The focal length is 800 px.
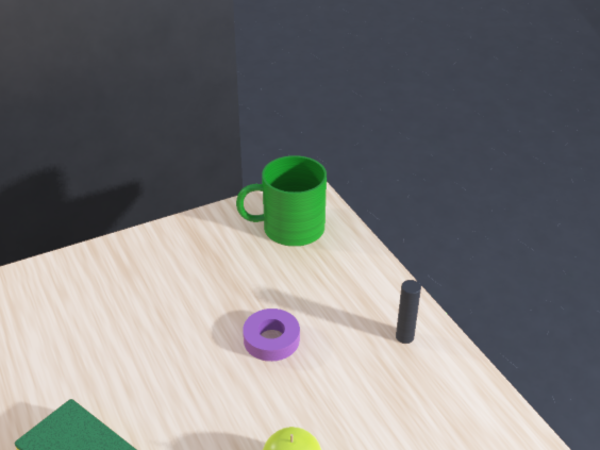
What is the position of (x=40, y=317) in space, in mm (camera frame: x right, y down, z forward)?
(-316, 113, 983)

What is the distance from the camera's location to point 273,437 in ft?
2.584

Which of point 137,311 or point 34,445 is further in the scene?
point 137,311

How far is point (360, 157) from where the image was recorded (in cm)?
275.0

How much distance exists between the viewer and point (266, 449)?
783 mm

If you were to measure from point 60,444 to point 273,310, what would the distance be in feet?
0.941

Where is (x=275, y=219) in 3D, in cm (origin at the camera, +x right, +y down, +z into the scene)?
(-3.3, -0.7, 106.8)

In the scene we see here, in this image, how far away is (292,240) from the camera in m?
1.080

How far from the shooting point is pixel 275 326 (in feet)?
3.159

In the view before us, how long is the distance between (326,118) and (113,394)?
7.073ft

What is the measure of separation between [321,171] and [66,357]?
15.88 inches

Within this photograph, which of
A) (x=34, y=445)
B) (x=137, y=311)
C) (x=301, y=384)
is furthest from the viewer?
(x=137, y=311)

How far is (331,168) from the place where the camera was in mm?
2700

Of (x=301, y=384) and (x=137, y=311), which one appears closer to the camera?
(x=301, y=384)

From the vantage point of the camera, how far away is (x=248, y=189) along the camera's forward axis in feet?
3.477

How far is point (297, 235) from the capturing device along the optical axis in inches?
42.31

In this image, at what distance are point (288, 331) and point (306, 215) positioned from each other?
182 millimetres

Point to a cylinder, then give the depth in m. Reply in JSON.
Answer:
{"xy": [407, 311], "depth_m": 0.915}

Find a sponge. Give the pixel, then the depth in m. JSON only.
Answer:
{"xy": [78, 449], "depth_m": 0.805}

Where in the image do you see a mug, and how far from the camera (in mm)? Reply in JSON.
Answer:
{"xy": [287, 209], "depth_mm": 1046}
